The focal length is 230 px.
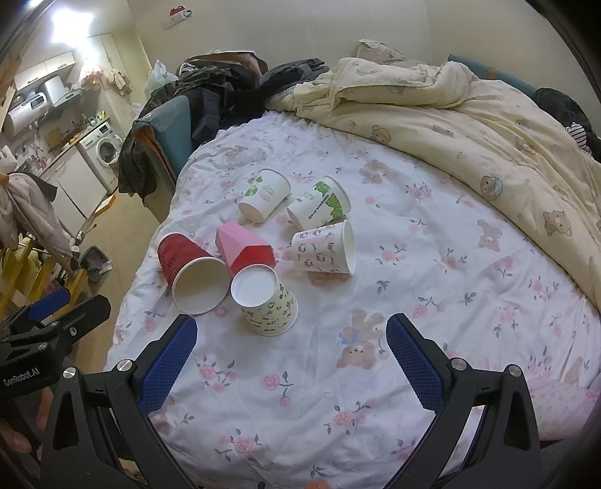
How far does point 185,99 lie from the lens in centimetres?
59.9

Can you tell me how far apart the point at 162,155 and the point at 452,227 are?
68.6 centimetres

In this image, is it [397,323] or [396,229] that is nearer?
[397,323]

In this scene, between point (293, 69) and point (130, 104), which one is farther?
point (130, 104)

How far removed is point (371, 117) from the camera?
0.47m

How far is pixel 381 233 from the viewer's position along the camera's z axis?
13.34 inches

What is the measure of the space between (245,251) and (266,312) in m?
0.08

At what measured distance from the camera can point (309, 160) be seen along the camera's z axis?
0.52 m

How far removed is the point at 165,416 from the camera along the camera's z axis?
19.7 centimetres

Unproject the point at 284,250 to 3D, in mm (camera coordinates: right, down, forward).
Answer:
(-10, 1, 352)

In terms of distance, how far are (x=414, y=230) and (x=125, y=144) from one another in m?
1.04

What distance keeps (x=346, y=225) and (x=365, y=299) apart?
9.5cm

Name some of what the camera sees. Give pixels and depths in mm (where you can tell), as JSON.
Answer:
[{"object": "pink cup", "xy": [244, 254], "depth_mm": 283}, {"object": "red ribbed cup", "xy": [192, 271], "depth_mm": 273}, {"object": "patterned cream cup", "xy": [267, 305], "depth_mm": 230}, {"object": "panda-print cup", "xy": [325, 252], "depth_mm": 270}, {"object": "cream quilt", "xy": [470, 109]}]

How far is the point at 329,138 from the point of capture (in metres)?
0.56

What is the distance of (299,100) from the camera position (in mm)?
655

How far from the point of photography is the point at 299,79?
81.0 cm

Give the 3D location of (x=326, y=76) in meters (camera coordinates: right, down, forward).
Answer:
(0.138, -0.671, 0.705)

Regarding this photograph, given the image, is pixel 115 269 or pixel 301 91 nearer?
pixel 301 91
